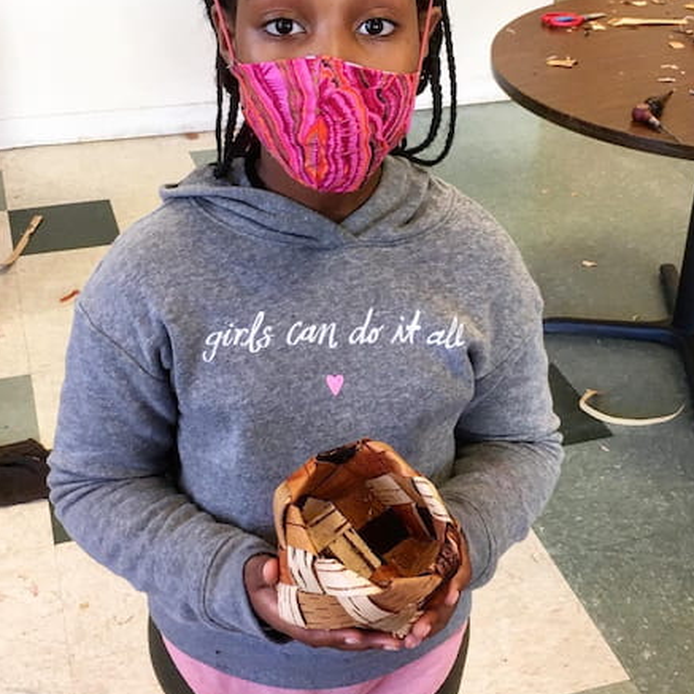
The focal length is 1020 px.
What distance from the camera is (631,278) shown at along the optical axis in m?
2.69

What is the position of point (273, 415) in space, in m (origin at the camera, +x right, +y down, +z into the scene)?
(-0.06, 0.05, 0.79)

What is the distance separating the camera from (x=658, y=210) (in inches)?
120

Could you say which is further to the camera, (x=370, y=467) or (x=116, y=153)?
(x=116, y=153)

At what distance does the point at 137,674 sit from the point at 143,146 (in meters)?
2.17

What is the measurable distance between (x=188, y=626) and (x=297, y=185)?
1.26 ft

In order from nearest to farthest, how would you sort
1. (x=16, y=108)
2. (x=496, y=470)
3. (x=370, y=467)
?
(x=370, y=467) < (x=496, y=470) < (x=16, y=108)

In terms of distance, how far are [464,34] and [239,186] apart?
2.97 metres

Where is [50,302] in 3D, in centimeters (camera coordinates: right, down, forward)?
(-74, -11, 253)

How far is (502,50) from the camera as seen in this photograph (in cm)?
214

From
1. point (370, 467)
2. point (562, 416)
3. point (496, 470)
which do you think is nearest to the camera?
point (370, 467)

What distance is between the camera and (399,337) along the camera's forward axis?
80 centimetres

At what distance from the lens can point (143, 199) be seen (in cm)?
303

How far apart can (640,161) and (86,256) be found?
1.83 meters

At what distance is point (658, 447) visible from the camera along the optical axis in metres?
2.10

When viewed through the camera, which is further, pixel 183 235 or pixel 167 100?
pixel 167 100

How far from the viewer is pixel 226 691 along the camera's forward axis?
897mm

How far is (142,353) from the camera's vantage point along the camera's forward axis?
0.77m

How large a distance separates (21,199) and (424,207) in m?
2.45

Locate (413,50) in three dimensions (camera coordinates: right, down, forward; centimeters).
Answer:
(5, -24, 80)

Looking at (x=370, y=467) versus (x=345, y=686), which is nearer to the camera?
(x=370, y=467)

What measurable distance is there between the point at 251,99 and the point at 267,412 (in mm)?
243

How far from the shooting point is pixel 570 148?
3.42 metres
